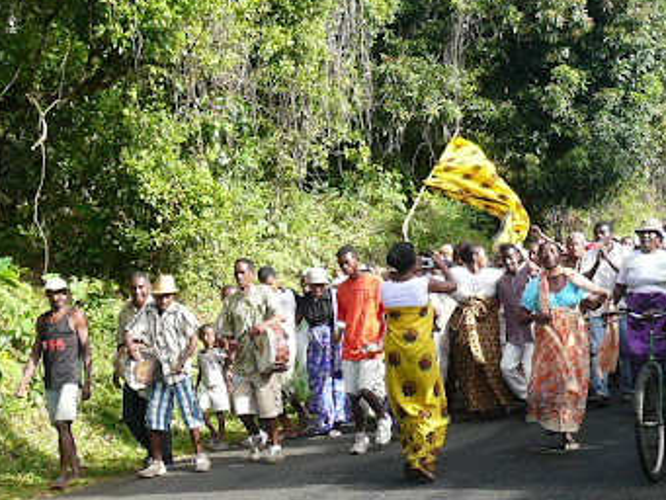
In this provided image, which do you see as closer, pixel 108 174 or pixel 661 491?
pixel 661 491

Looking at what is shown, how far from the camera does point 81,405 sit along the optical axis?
491 inches

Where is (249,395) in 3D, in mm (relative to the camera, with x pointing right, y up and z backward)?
(-863, -1494, -11375)

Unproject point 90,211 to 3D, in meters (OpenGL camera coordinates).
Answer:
(-3.28, 0.51, -15.01)

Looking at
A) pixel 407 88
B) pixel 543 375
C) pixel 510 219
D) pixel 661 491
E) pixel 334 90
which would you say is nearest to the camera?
pixel 661 491

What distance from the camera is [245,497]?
8741 mm

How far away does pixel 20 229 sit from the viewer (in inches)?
615

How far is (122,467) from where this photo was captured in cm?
1119

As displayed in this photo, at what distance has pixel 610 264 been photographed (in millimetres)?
14322

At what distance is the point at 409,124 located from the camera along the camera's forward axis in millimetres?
24863

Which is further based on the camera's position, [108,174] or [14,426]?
[108,174]

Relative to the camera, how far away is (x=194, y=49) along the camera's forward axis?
1467 cm

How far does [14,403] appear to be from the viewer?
11.7m

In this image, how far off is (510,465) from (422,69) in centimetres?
1533

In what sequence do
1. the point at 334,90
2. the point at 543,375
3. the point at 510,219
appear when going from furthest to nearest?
the point at 334,90 → the point at 510,219 → the point at 543,375

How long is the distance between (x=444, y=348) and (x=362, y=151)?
8.85 meters

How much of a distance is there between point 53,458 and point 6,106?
19.0ft

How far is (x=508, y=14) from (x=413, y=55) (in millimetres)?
2193

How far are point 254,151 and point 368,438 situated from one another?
6.32 metres

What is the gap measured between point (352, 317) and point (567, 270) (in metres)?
2.03

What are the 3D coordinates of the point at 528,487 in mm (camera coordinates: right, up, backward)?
(1468, -1789, -8421)

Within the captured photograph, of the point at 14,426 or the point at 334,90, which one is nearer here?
the point at 14,426

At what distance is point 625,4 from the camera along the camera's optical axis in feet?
82.5
